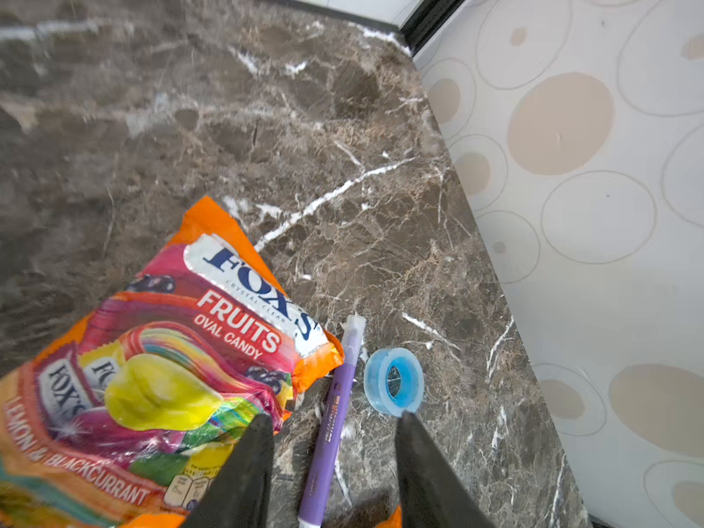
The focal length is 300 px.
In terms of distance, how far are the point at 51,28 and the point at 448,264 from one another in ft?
1.187

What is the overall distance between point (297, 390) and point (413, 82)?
0.375m

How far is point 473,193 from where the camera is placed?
462mm

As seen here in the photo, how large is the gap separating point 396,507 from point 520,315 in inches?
13.11

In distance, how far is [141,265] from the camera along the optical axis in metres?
0.168

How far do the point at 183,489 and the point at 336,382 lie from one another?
11.0 cm

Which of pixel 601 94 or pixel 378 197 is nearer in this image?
pixel 378 197

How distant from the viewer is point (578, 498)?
38.3 cm

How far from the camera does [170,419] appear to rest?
124 millimetres

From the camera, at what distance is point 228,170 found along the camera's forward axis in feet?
0.697

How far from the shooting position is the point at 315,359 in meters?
0.178

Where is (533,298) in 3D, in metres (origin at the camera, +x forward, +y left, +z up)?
(0.442, -0.258, -0.046)

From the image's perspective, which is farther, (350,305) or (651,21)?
(651,21)

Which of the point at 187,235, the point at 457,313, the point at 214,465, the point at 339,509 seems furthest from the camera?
the point at 457,313

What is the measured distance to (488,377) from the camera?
13.13 inches

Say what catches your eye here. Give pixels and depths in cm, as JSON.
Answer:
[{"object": "purple pen", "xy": [326, 448], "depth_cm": 19.9}, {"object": "blue tape roll", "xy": [393, 382], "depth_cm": 24.3}]

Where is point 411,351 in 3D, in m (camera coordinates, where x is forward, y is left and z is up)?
(0.276, -0.053, -0.075)

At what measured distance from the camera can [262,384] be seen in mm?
146
